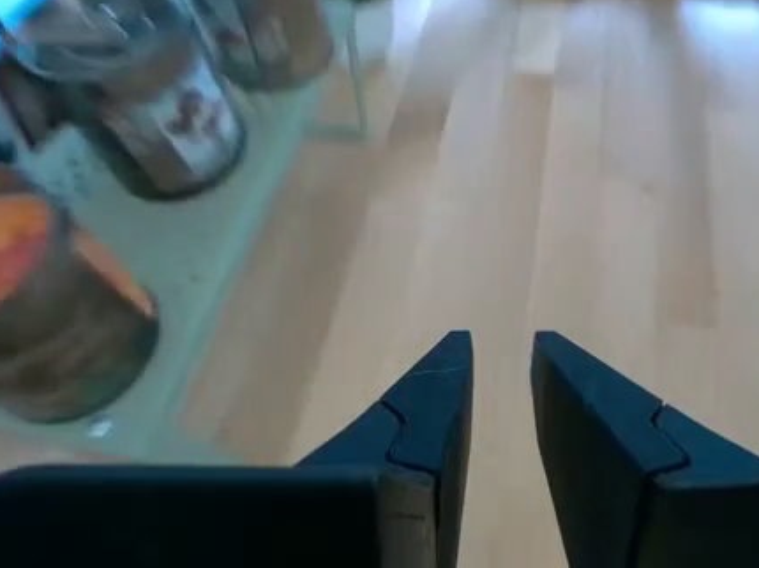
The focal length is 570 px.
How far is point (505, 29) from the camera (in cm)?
59.3
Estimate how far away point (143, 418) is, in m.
0.253
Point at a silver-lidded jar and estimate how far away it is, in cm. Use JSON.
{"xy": [110, 44], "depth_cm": 25.6}
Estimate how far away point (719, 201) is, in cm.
47.9
